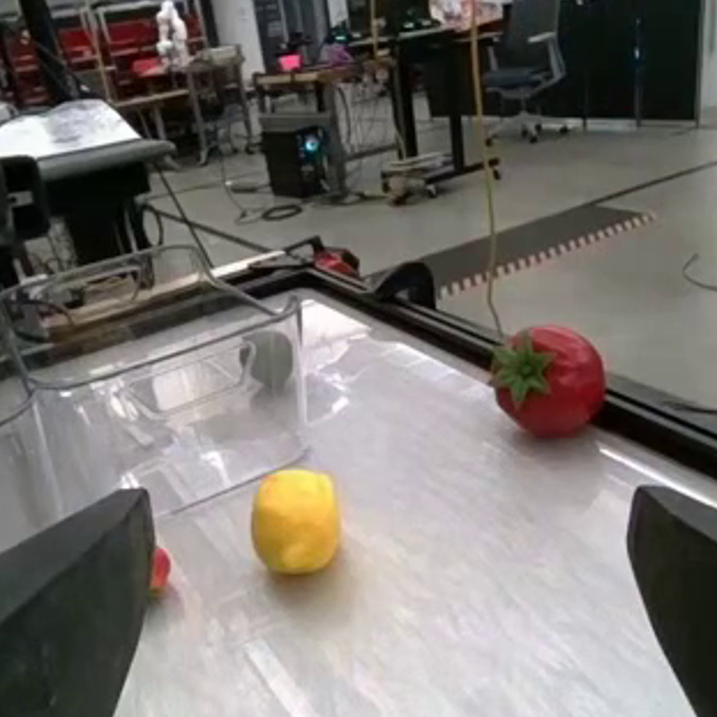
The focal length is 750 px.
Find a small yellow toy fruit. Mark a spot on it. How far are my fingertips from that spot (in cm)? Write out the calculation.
Where the fingertips would meet: at (394, 519), depth ≈ 10.9 cm
Small yellow toy fruit: at (296, 506), depth ≈ 37.8 cm
Ahead = object depth - fingertip depth = 37.8 - 10.9 = 26.9 cm
Right of the fingertips ≈ -2.4 cm
Down from the fingertips ≈ 3.9 cm
Distance = √(ahead² + right² + down²) = √(26.9² + (-2.4)² + 3.9²) = 27.3 cm
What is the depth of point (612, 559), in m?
0.370
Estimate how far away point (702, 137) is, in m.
5.317
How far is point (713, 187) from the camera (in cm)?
412.1
